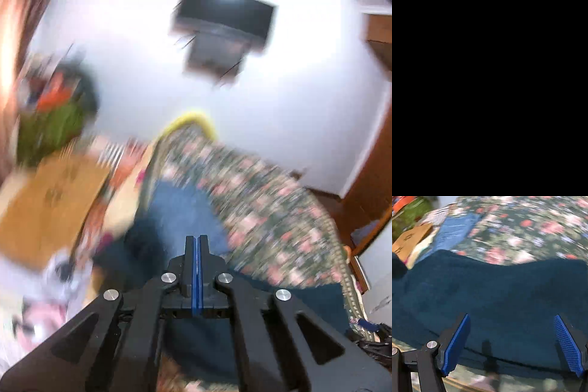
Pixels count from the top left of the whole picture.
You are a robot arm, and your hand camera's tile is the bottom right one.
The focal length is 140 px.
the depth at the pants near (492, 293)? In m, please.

About 0.22 meters

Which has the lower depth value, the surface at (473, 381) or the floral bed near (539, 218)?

The surface at (473, 381)

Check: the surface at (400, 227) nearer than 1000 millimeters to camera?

No

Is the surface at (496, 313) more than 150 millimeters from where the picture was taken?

Yes

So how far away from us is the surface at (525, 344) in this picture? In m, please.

About 0.16 meters

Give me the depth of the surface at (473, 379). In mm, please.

About 147 millimeters

